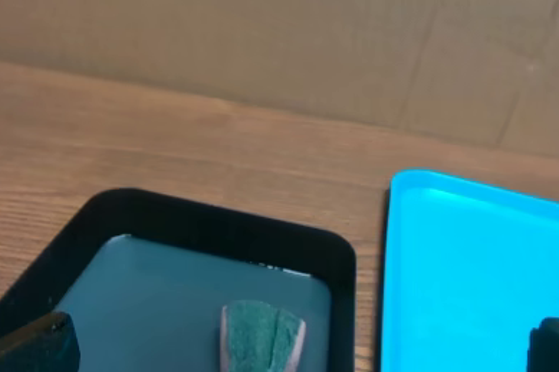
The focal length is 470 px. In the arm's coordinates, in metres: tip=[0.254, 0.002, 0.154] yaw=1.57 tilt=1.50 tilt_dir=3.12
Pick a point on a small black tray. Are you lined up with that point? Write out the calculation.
Small black tray: pixel (180, 224)
Where the gripper would land if lowered vertically: below the picture
Offset right in the picture ≈ -0.062 m
Offset up in the picture ≈ 0.206 m
Picture right, in the arm's axes = (cos(yaw), sin(yaw)) = (cos(1.57), sin(1.57)) = (0.001, 1.000)
Picture up, in the arm's axes = (-sin(yaw), cos(yaw)) = (-1.000, 0.001)
Move = offset right · picture right + offset up · picture up = -0.062 · (0.001, 1.000) + 0.206 · (-1.000, 0.001) = (-0.206, -0.062) m
Goal = tip + move = (0.254, 0.002) + (-0.206, -0.062) = (0.048, -0.060) m
Distance to move = √((-0.206)² + (-0.062)²) = 0.215 m
Lined up (within 0.02 m)? 0.215 ≥ 0.02, so no
